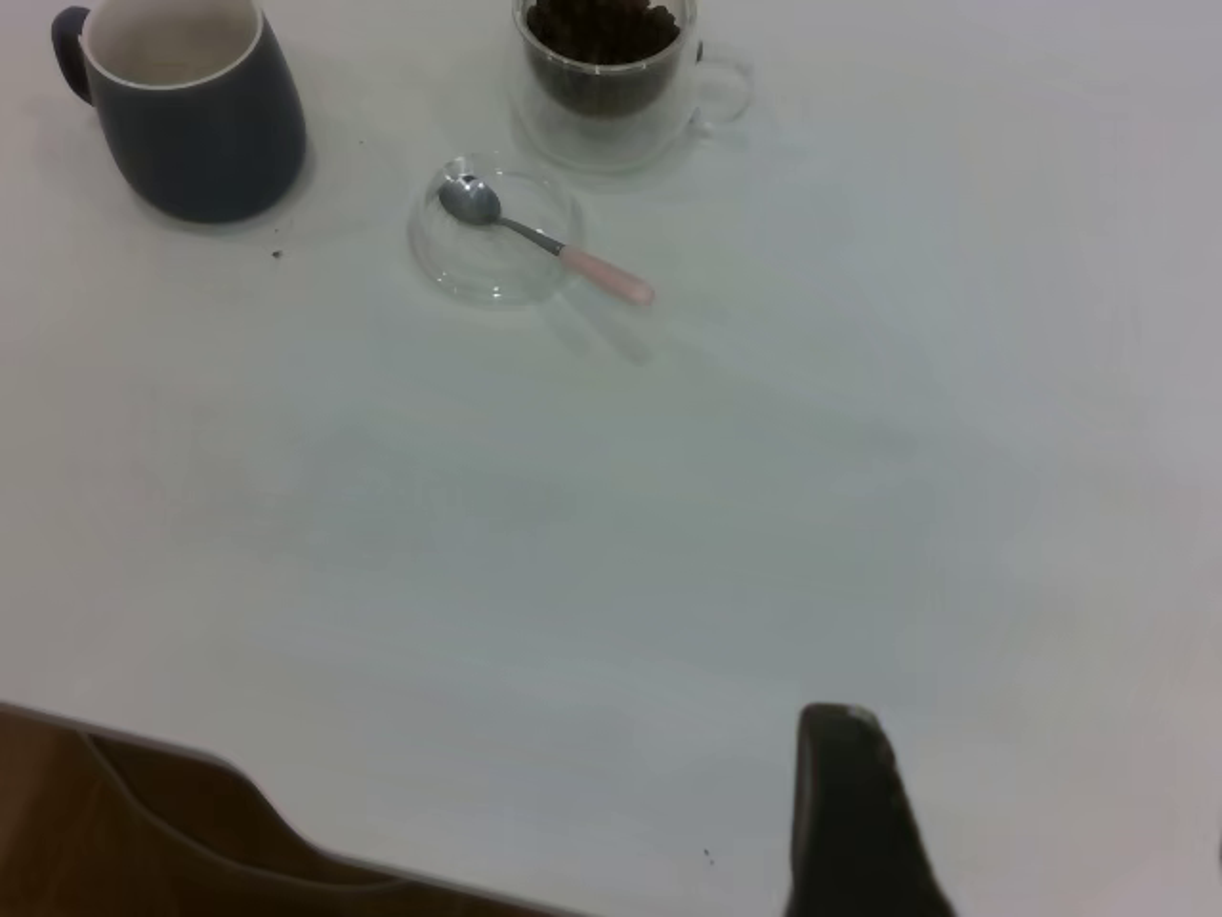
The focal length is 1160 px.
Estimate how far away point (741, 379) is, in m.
0.54
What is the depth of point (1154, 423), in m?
0.53
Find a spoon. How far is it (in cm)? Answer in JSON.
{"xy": [464, 195], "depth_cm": 57.4}
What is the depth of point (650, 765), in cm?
45.3
